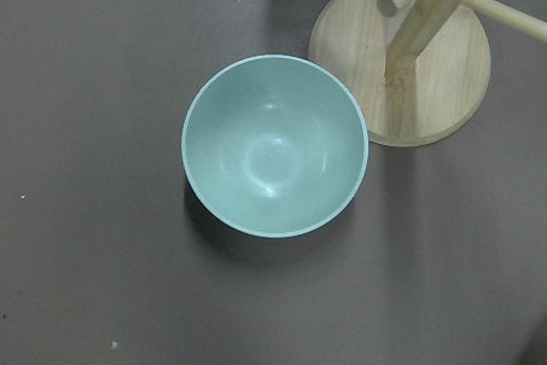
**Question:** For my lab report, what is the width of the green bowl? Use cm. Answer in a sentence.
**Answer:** My estimate is 13.5 cm.

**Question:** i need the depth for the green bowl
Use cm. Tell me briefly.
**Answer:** About 45.6 cm.

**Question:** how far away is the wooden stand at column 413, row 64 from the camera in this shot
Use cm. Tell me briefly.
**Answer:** Roughly 46.4 cm.

